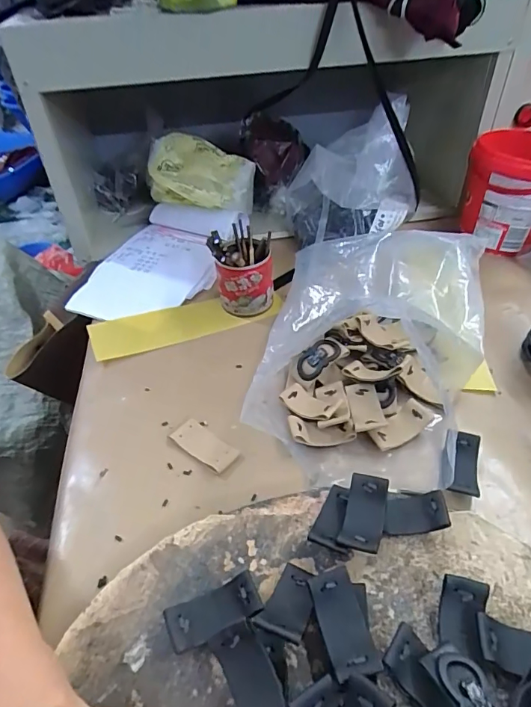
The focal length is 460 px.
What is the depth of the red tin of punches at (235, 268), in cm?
53.4
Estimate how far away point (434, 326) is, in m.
0.426
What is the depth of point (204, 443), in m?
0.403
